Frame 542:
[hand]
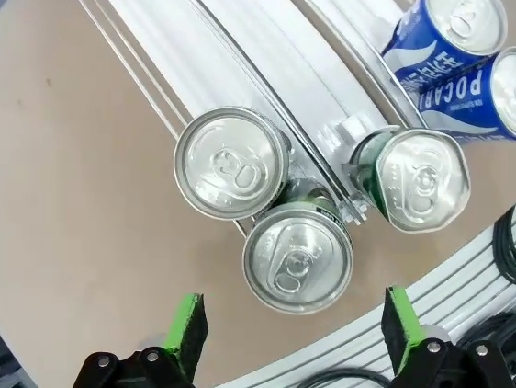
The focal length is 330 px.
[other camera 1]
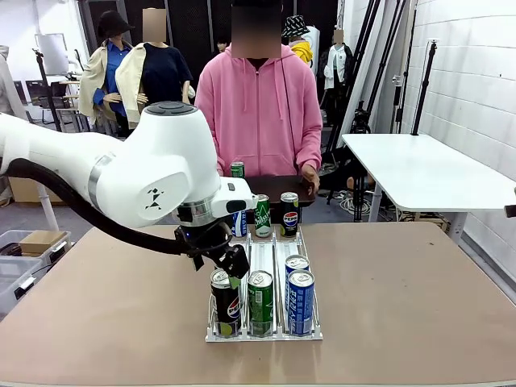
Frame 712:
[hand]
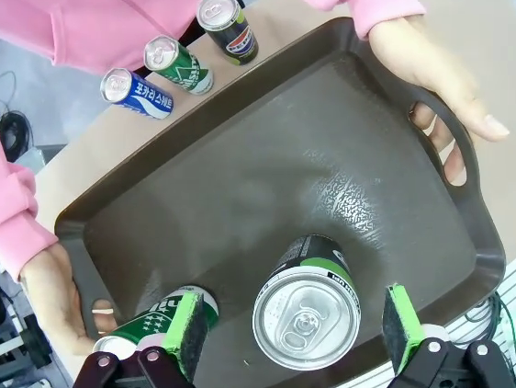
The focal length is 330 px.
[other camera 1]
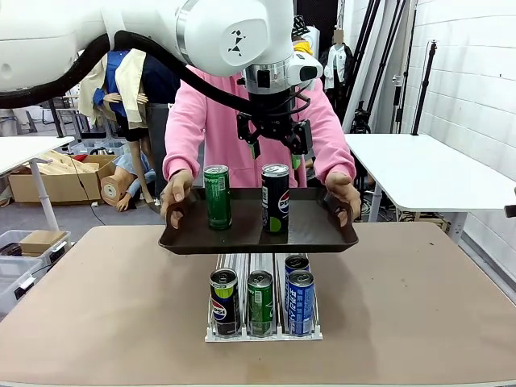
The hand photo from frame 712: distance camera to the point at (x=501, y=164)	43.3 cm
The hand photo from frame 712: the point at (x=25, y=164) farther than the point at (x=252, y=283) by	73.2 cm
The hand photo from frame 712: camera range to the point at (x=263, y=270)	37.0 cm
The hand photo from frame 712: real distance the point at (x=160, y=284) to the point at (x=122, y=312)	7.4 cm
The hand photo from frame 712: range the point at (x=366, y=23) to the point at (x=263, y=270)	27.4 cm
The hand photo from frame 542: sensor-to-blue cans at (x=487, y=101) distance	14.5 cm
